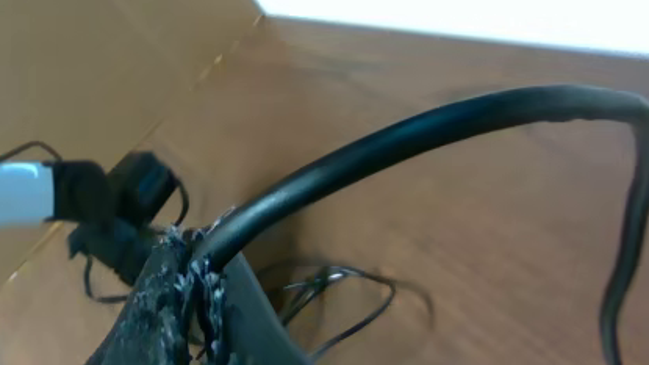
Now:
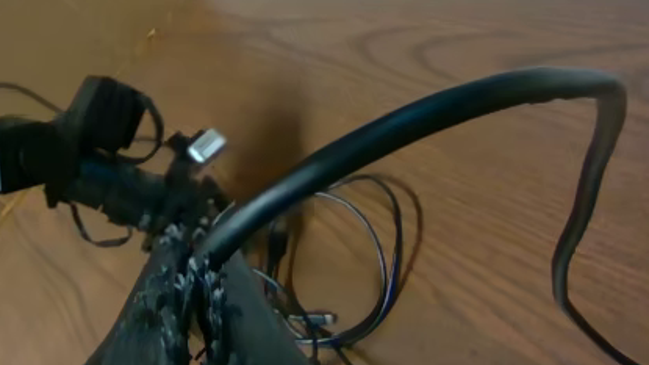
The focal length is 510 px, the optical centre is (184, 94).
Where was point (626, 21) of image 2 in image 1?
out of view
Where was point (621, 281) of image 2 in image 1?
out of view
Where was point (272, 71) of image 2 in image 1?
[347, 116]
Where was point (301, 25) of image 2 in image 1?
[381, 70]
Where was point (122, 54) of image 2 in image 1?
[185, 79]
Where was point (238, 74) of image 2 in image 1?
[309, 115]
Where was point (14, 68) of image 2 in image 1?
[77, 84]
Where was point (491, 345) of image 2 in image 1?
out of view
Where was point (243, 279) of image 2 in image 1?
on the gripper
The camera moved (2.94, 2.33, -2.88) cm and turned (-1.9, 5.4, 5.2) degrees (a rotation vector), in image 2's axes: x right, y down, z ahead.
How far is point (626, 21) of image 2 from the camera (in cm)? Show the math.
Match in image 1: out of view, so can't triangulate
Depth: about 45.3 cm
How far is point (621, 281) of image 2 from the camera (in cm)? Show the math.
Match in image 1: out of view, so can't triangulate
Depth: about 34.6 cm
